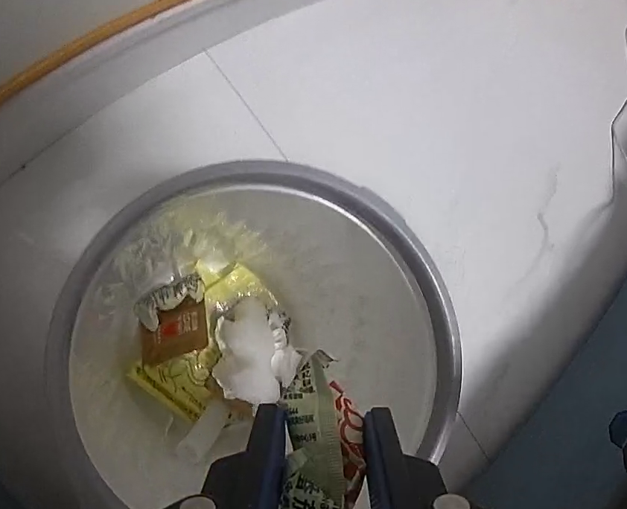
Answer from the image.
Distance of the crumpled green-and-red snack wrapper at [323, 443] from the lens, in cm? 10.0cm.
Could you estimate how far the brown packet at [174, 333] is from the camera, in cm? 37.1cm.
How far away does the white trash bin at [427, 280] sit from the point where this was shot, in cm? 24.5cm.
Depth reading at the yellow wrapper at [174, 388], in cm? 36.5cm.
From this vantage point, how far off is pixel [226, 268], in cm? 38.8cm.
